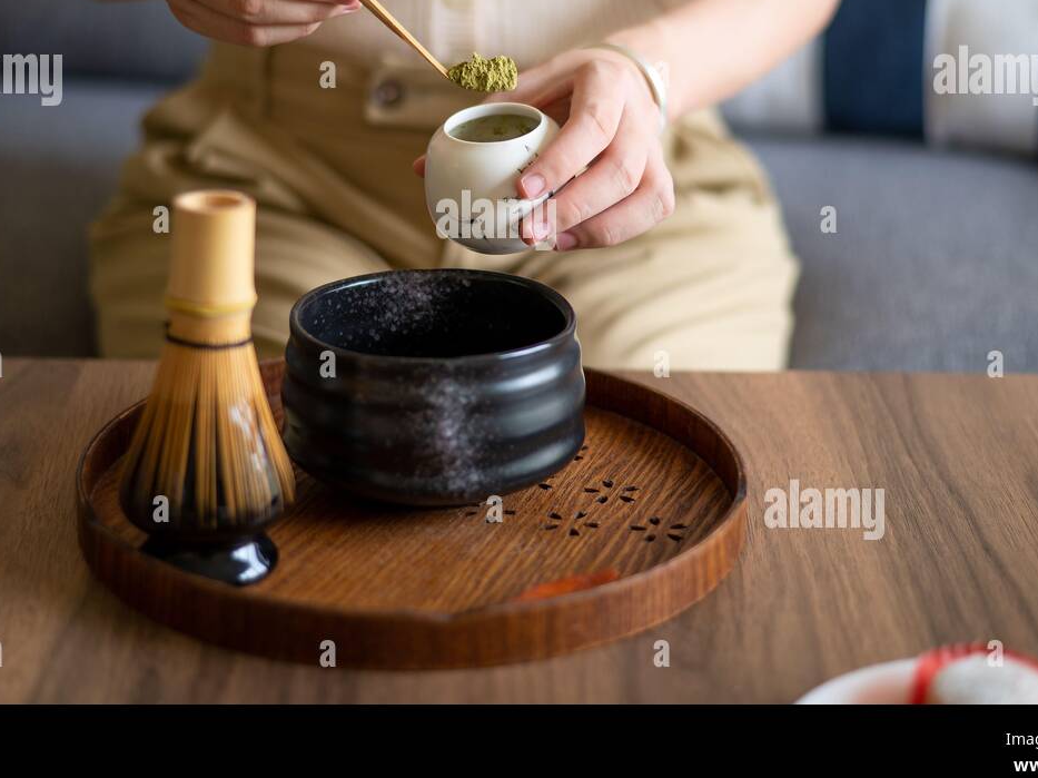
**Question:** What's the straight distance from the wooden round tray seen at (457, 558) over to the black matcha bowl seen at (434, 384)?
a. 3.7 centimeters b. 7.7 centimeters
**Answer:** b

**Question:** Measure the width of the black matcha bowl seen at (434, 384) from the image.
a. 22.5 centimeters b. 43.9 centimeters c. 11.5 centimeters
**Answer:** c

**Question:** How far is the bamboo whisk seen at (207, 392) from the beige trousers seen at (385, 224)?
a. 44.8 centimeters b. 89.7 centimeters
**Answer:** a

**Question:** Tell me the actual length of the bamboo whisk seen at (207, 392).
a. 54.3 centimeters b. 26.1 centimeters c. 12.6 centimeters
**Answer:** c

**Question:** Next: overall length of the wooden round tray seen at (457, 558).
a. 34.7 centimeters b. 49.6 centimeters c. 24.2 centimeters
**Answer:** c

